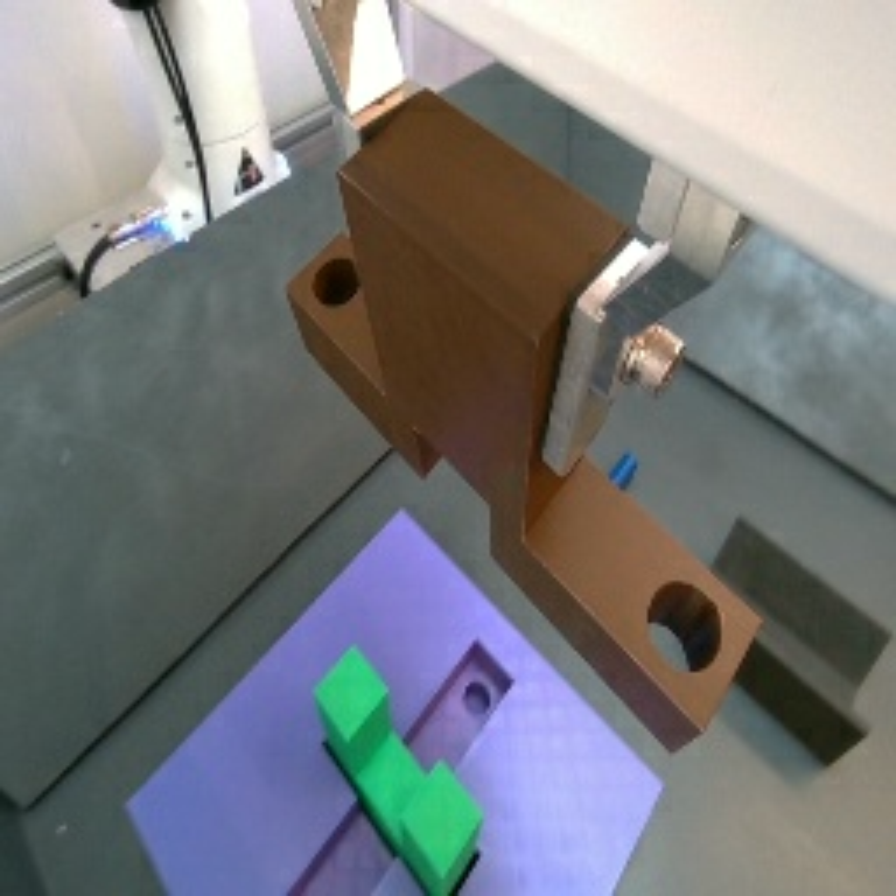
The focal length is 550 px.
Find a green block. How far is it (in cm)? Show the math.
Position in the image: (351, 701)
Opposite edges: (323, 682), (382, 741)
Span in the image = sqrt((382 - 323)^2 + (741 - 682)^2) = 83 px
True span: about 4.8 cm
Distance = focal length * true span / span in the image = 550 * 4.8 / 83 = 31.8 cm
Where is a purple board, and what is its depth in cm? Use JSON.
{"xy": [253, 799], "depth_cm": 32.5}
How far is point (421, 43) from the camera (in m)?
0.96
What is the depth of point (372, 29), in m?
0.14
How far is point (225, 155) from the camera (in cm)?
60.3
